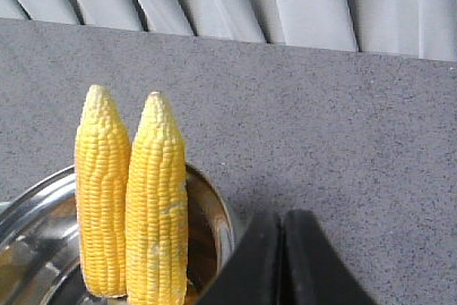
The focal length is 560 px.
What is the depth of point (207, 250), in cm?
44.6
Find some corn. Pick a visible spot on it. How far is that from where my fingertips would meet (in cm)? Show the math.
Where the fingertips would meet: pixel (282, 253), depth ≈ 12.0 cm
Corn: pixel (103, 138), depth ≈ 42.5 cm
Ahead = object depth - fingertip depth = 42.5 - 12.0 = 30.5 cm
Right of the fingertips ≈ -13.6 cm
Down from the fingertips ≈ -1.1 cm
Distance = √(ahead² + right² + down²) = √(30.5² + (-13.6)² + (-1.1)²) = 33.4 cm
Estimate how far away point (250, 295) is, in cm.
8.2
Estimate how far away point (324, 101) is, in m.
0.66
